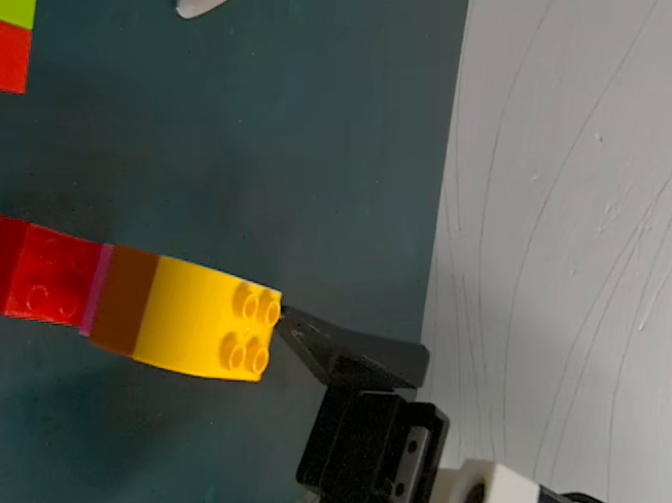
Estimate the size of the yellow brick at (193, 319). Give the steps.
Actual size ~ 4.7 cm
Opposite edges: (145, 307), (269, 340)
Apparent size = sqrt((269 - 145)**2 + (340 - 307)**2) = 128 px
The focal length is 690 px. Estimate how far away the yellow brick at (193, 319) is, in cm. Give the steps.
Distance from the camera = focal length * actual size / apparent size = 690 * 4.7 / 128 = 25.3 cm
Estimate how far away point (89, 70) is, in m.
0.284
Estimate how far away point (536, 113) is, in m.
0.779
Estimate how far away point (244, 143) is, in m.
0.397
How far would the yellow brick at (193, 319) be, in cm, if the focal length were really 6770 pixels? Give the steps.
Distance from the camera = focal length * actual size / apparent size = 6770 * 4.7 / 128 = 248.6 cm
